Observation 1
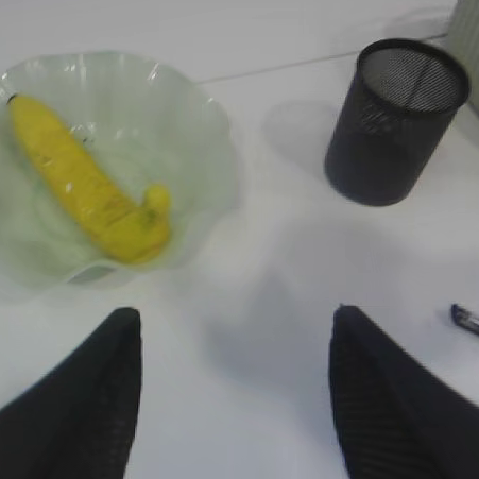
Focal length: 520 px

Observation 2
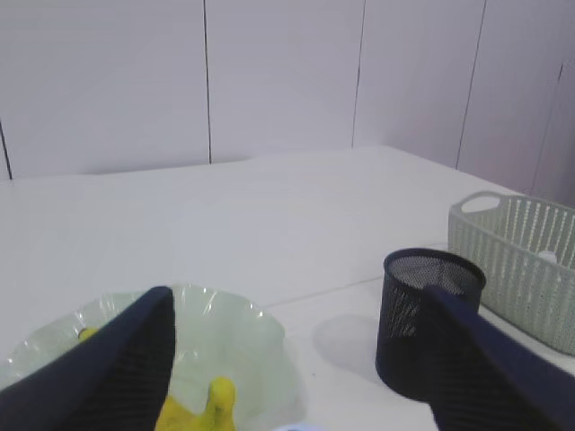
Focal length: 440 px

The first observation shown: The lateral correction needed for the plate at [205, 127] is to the left.
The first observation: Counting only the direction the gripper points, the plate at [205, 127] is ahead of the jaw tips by 0.311 m.
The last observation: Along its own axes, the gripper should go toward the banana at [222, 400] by 0.041 m to the left and 0.128 m down.
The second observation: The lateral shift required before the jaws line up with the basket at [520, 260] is 0.228 m to the right.
